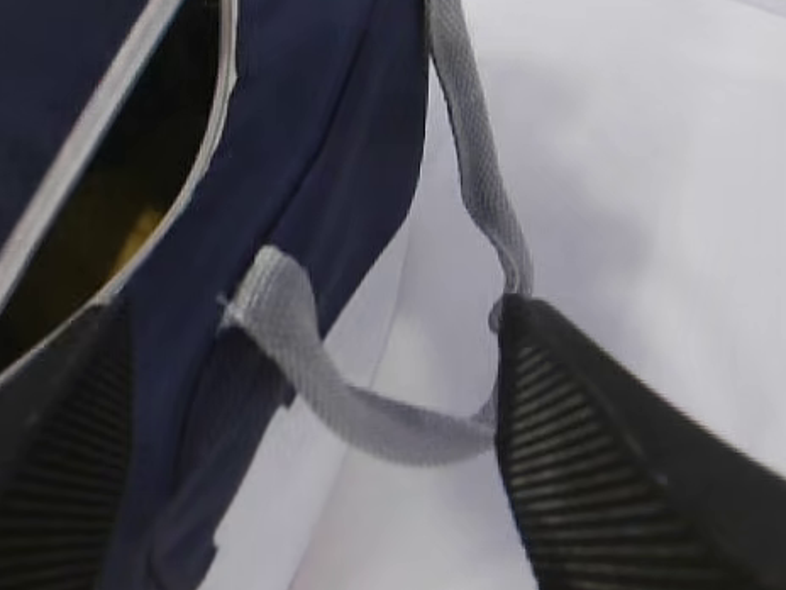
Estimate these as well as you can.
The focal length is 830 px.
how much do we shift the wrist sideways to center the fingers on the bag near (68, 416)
Left 0.027 meters.
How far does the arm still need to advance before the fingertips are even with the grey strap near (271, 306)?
0.040 meters.
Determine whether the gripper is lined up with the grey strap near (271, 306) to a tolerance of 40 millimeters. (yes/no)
Yes.
